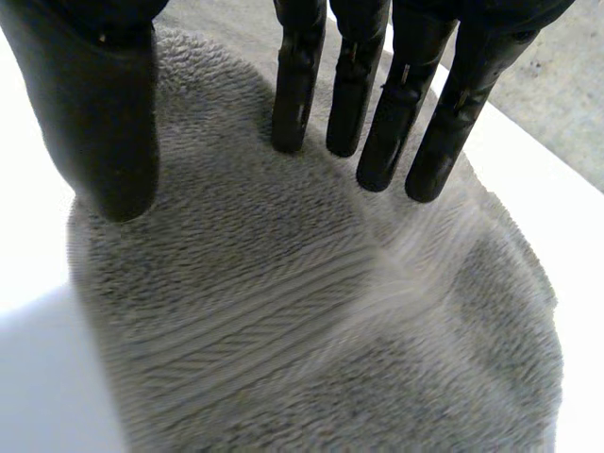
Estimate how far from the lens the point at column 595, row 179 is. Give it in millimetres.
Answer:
About 545 millimetres.
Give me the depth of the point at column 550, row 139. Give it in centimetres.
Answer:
About 56.1 centimetres.
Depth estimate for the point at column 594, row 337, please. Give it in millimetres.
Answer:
About 357 millimetres.
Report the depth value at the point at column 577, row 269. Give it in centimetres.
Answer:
About 40.8 centimetres.
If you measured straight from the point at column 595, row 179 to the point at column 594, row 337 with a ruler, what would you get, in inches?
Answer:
About 11.8 inches.
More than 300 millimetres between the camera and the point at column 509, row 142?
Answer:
Yes.
